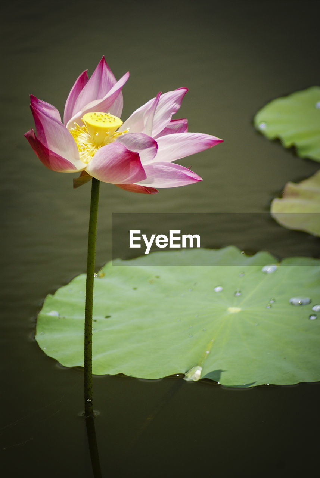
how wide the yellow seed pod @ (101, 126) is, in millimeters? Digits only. 32
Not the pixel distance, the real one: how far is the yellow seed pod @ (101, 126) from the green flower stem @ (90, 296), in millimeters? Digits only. 176
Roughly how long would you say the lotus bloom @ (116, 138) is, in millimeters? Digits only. 192
